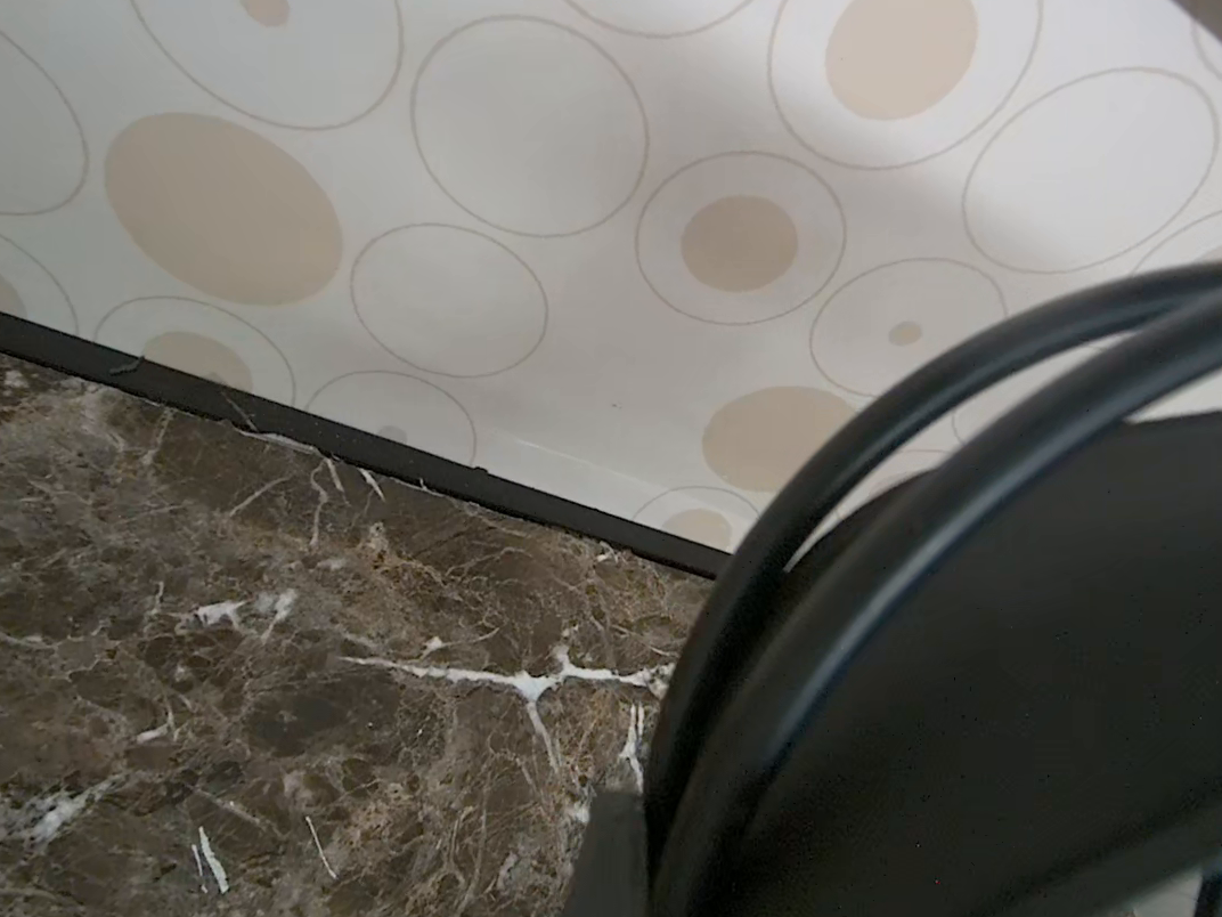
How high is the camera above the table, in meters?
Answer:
About 0.41m.
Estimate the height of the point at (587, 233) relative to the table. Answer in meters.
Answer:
About 0.17m.
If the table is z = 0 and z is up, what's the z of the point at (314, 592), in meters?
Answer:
About 0.00m.
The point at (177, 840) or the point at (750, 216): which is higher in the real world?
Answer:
The point at (750, 216).
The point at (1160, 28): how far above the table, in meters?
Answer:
About 0.37m.
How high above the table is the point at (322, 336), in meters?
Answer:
About 0.04m.
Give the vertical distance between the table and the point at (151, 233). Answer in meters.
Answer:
About 0.07m.
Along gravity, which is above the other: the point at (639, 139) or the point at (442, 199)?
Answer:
The point at (639, 139).
